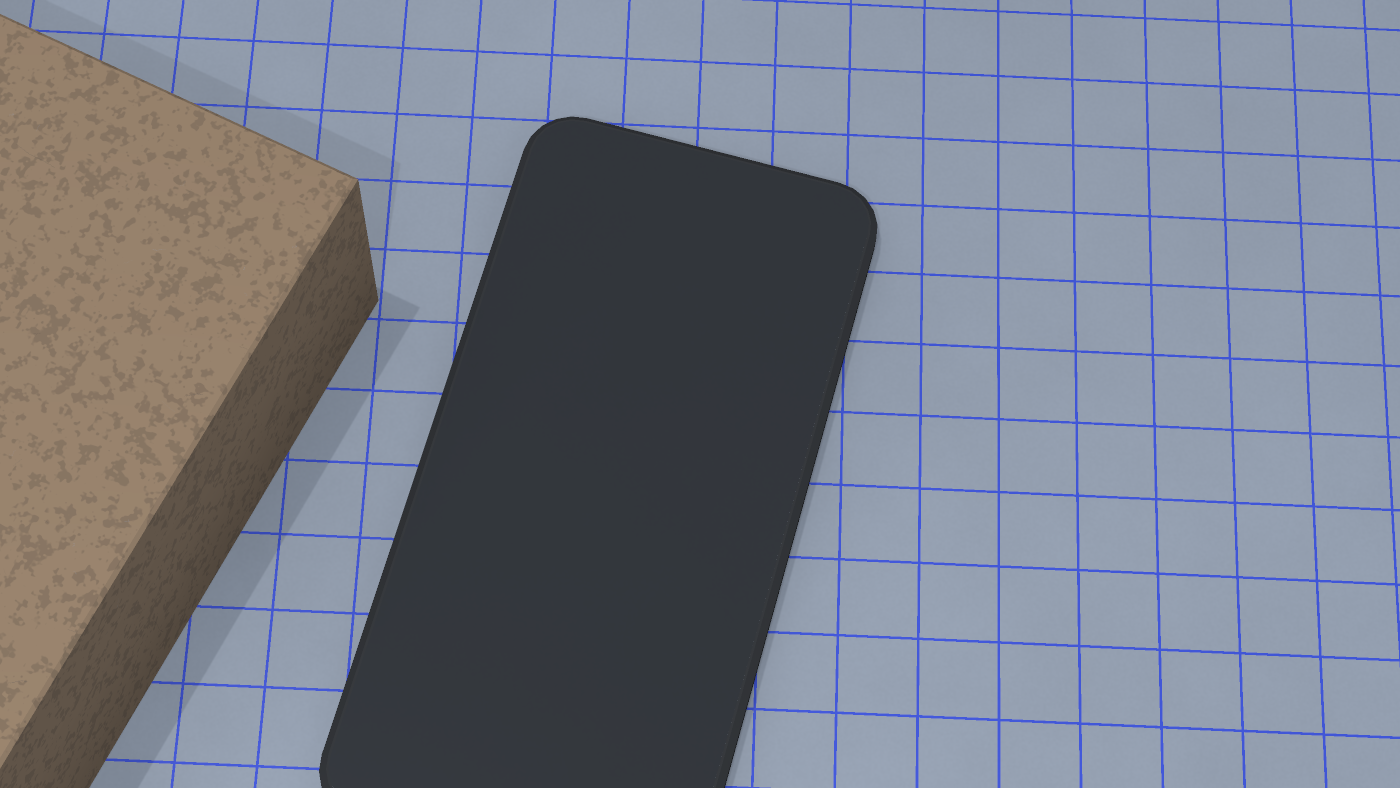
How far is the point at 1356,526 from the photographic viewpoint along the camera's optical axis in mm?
622

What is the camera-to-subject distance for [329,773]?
58.7cm

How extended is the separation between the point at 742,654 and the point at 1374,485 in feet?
0.454

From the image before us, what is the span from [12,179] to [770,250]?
6.19 inches

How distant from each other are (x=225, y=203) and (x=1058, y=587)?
185 mm

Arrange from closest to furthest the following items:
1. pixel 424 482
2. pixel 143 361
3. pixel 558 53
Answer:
pixel 143 361 < pixel 424 482 < pixel 558 53

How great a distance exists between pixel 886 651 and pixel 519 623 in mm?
74

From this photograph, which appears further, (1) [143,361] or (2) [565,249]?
(2) [565,249]

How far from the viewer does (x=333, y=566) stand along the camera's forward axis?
2.009 feet

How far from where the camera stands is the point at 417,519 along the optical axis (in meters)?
0.608

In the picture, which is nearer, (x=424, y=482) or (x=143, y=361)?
(x=143, y=361)

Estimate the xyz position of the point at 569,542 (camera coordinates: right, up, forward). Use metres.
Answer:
(-0.026, -0.030, 0.607)

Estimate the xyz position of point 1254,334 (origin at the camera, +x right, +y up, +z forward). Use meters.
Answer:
(0.118, 0.013, 0.638)

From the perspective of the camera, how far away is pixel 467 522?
608 mm

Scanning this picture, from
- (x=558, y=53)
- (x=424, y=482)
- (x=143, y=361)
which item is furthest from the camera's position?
(x=558, y=53)

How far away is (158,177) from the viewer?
0.581 metres

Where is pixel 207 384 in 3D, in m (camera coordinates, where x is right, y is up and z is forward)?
(-0.092, 0.002, 0.565)

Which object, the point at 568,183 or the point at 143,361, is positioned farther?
the point at 568,183

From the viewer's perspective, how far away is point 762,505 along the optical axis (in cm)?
61.1

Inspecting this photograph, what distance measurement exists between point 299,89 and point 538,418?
97mm

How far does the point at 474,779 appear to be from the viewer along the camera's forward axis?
587 millimetres

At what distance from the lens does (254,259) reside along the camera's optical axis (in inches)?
22.64
